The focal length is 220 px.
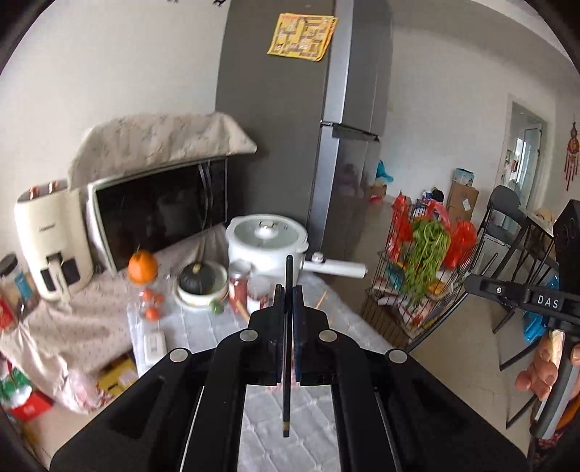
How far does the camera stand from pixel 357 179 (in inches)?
38.94

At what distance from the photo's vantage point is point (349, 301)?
109.4 cm

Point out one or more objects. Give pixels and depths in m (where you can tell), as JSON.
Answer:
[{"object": "cloth-draped microwave", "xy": [156, 210], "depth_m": 0.546}, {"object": "black chopstick", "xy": [288, 275]}, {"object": "white pot", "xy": [266, 241], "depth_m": 0.612}, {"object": "tall grey fridge", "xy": [290, 120], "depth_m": 0.716}]

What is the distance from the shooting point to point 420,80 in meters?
1.835

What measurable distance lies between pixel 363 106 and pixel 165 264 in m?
0.952

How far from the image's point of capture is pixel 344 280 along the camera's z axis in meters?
1.251

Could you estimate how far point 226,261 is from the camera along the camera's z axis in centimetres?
86.5

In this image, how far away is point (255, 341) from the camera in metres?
0.076

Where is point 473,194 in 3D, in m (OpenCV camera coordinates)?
(2.097, -0.482, 1.868)

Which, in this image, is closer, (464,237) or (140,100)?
(464,237)

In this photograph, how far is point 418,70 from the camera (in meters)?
1.785

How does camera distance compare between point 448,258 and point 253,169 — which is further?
point 253,169

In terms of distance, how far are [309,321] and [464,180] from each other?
9.081ft

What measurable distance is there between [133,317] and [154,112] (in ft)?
2.432

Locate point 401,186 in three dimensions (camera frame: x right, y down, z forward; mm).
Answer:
(1390, -629, 2499)

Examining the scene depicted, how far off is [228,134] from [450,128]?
8.489 feet

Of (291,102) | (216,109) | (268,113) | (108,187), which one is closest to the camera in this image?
(108,187)

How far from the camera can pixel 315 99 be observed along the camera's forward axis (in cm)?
63.8
